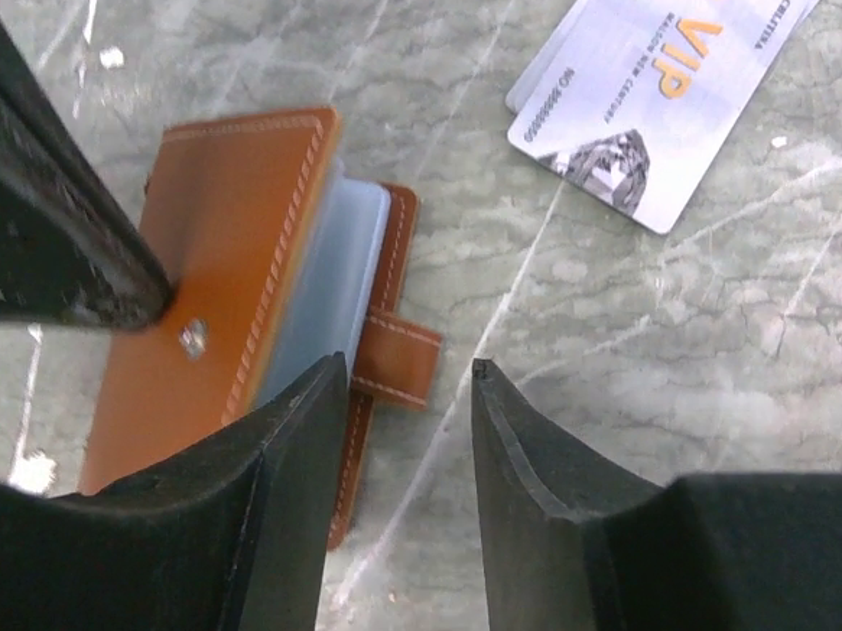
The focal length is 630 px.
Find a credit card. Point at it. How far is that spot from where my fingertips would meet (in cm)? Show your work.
Where the fingertips would meet: pixel (404, 372), depth ≈ 14.9 cm
Credit card: pixel (662, 61), depth ≈ 18.1 cm
Forward = object depth - fingertip depth = 18.1 - 14.9 = 3.2 cm
Right of the fingertips ≈ 7.4 cm
Down from the fingertips ≈ -8.6 cm
Total distance = sqrt(forward^2 + right^2 + down^2) = sqrt(3.2^2 + 7.4^2 + (-8.6)^2) = 11.8 cm
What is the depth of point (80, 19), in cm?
19.1
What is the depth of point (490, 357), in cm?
18.0
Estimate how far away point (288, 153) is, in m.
0.128
